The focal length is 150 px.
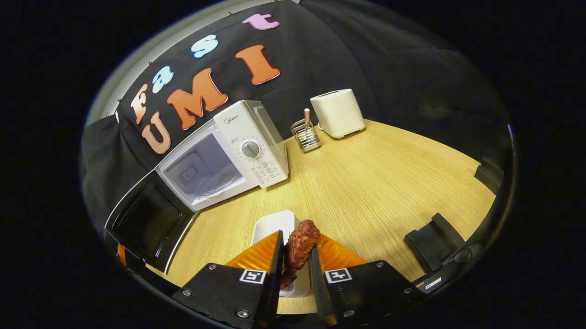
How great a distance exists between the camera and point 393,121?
0.643 m

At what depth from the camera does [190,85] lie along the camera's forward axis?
0.536 m

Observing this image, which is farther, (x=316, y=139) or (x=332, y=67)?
(x=332, y=67)

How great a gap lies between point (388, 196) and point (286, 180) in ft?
0.858

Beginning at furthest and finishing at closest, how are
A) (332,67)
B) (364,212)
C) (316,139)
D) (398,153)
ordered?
1. (332,67)
2. (316,139)
3. (398,153)
4. (364,212)

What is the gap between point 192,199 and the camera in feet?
1.467

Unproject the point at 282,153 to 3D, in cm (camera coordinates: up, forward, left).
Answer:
(5.0, 43.1, 3.4)

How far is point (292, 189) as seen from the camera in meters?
0.341

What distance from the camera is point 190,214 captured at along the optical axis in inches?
17.60

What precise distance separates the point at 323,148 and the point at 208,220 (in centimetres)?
45.5

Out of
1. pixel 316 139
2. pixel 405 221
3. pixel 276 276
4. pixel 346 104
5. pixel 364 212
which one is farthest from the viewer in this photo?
pixel 316 139

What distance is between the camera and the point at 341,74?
2.006 ft

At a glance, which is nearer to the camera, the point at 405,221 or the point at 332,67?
the point at 405,221

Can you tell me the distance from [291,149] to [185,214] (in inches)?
20.88

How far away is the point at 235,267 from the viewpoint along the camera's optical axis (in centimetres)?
6.7

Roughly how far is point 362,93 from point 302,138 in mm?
556

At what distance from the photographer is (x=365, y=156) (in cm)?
32.2

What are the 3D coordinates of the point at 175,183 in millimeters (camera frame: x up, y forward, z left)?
(-61, 395, 428)

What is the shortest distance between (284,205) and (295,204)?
28mm

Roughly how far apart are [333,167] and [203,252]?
41.7cm

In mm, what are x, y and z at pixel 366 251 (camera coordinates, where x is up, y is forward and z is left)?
(-122, 143, -94)

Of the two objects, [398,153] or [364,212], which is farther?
[398,153]

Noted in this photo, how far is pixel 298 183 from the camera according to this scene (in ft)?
1.152
